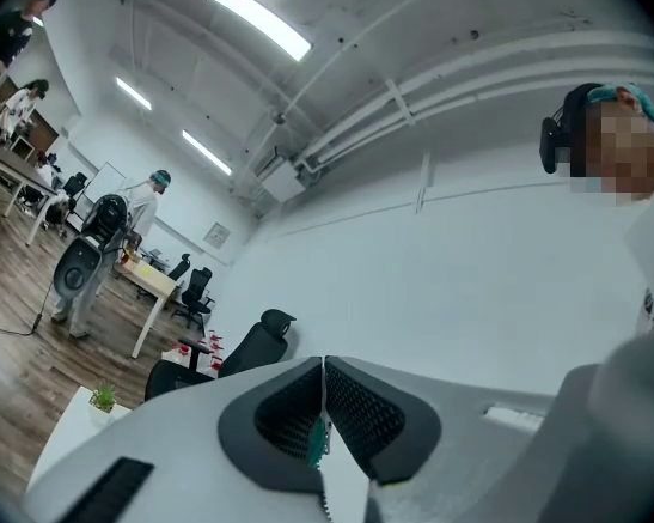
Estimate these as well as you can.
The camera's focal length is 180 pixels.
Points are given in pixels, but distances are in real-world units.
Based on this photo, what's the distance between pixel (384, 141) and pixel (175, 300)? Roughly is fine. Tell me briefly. Between pixel (384, 141) and pixel (175, 300), the distance is 17 feet.
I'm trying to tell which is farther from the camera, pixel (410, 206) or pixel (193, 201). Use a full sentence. Looking at pixel (410, 206) and pixel (193, 201), the one further back is pixel (193, 201).
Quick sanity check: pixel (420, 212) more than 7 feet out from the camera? no
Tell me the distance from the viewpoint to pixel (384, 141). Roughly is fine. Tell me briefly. The distance between the lens and pixel (384, 141) is 7 feet.
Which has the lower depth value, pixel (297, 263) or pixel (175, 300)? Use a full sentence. The nearer to the camera, of pixel (297, 263) and pixel (175, 300), is pixel (297, 263).
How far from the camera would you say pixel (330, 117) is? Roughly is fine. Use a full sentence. As far as I can tell, pixel (330, 117) is 7 feet from the camera.
